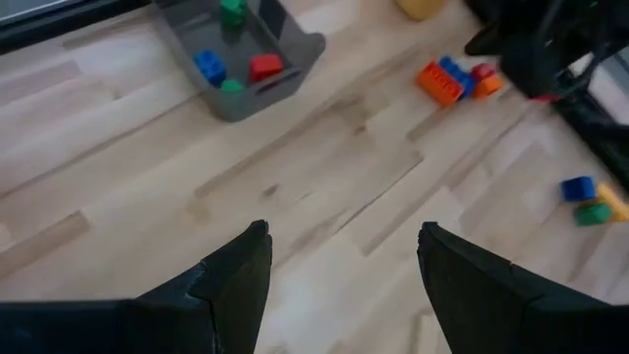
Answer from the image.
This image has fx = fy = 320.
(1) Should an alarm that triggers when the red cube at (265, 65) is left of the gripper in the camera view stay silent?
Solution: No.
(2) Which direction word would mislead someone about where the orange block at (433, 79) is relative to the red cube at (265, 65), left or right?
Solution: Left.
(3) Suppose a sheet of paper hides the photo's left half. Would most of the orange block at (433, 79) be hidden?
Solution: No.
